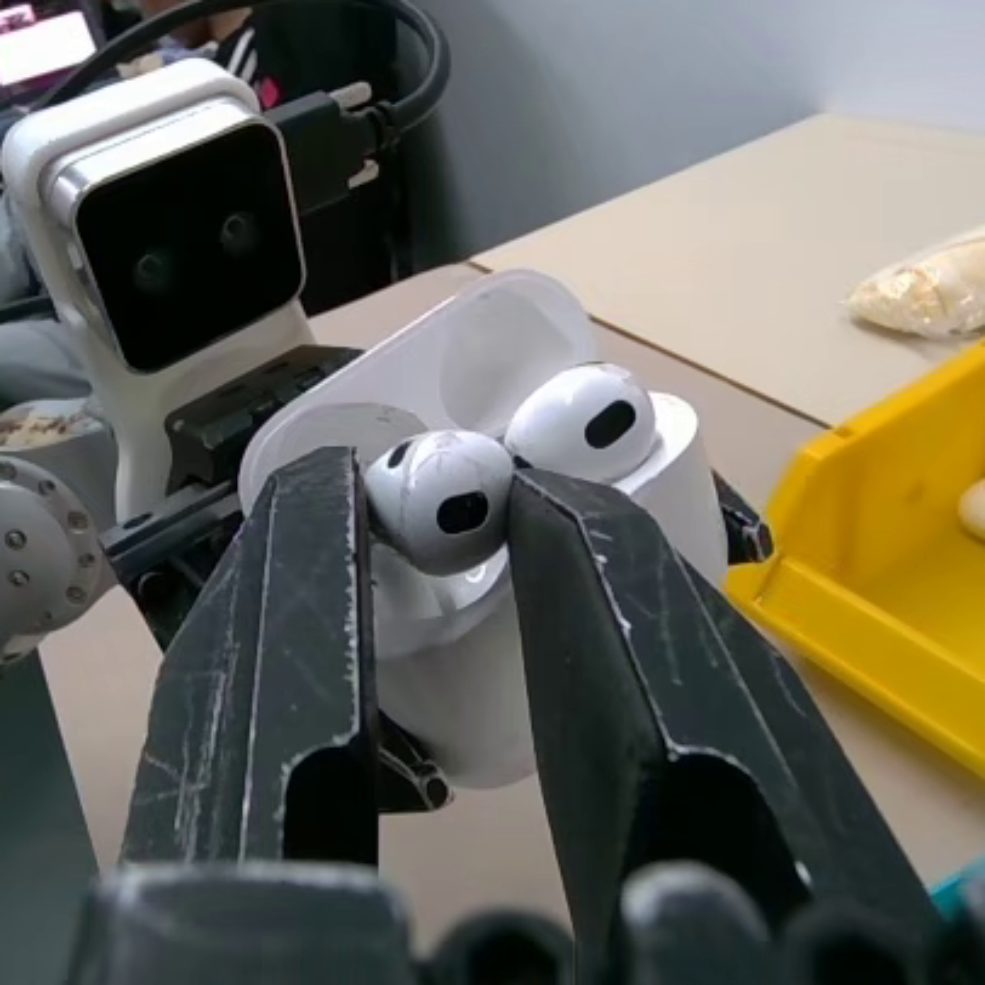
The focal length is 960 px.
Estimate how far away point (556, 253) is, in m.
0.727
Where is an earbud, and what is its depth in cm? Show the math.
Pixel: (440, 486)
Opposite edges: (423, 434), (467, 568)
Span in the image = √((467 - 423)² + (568 - 434)²) = 141 px
Actual span ≈ 1.4 cm
Distance from the camera = focal length · actual span / span in the image = 960 · 1.4 / 141 = 9.5 cm
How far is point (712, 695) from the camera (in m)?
0.063
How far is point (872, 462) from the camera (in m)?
0.339
